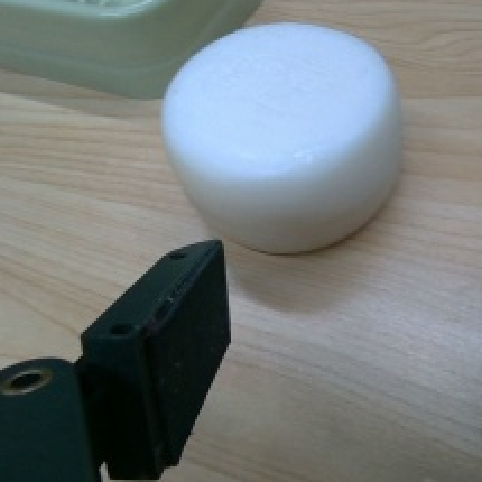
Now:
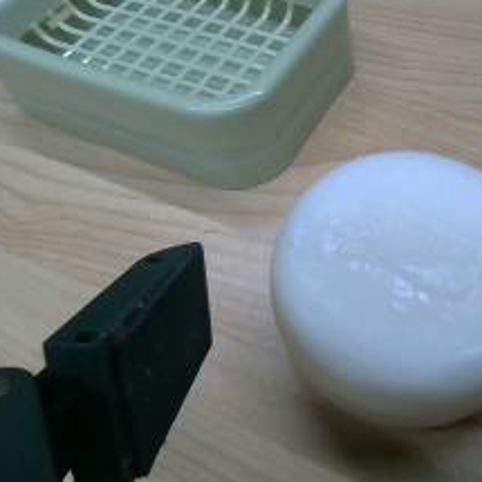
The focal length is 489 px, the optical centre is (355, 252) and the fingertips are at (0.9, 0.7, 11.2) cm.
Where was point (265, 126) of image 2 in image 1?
[171, 33]
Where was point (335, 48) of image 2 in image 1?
out of view
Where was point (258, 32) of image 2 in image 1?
out of view
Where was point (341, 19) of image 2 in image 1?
out of view
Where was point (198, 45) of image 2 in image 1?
out of view
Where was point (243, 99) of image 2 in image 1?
[147, 3]
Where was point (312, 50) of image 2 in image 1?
out of view
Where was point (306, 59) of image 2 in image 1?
out of view
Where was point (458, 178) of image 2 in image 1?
[319, 35]
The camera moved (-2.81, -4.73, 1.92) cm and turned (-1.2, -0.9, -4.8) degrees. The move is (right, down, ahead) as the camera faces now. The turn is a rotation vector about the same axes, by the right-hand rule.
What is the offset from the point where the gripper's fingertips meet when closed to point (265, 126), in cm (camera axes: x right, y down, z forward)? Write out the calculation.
Match in image 1: (171, 33)
Lens distortion: small
Corrected for the turn = (171, 33) rotated by (1.2, 0.9, 4.8) degrees = (197, 7)
Disparity in y = 7 - 126 = -119 px
Pixels from centre = 7 - 252 = -245 px
Depth = (focal length * move down - pixels from centre * move ahead) / disparity = (489 * (-4.73) - (-245) * 1.92) / (-119) = (-2312.97 - (-470.4)) / (-119) = -1842.57 / (-119) = 15.5 cm
Right of the camera = (x - centre x) * depth / focal length = (265 - 355) * 15.5 / 489 = -2.9 cm
Down from the camera = (y - centre y) * depth / focal length = (126 - 252) * 15.5 / 489 = -4.0 cm
Offset = (right, down, depth) - fingertips = (-2.9, -4.0, 15.5) - (0.9, 0.7, 11.2) = (-3.8, -4.7, 4.3) cm
Would closing now pinch that exact spot? no
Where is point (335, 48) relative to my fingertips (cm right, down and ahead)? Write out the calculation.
Match in image 1: out of view, so can't triangulate
Estimated depth ~ 17.1 cm
Right of the camera = (x - centre x) * depth / focal length = (335 - 355) * 17.1 / 489 = -0.7 cm
Down from the camera = (y - centre y) * depth / focal length = (48 - 252) * 17.1 / 489 = -7.1 cm
Offset = (right, down, depth) - fingertips = (-0.7, -7.1, 17.1) - (0.9, 0.7, 11.2) = (-1.6, -7.8, 5.9) cm
Would closing now pinch that exact spot? no
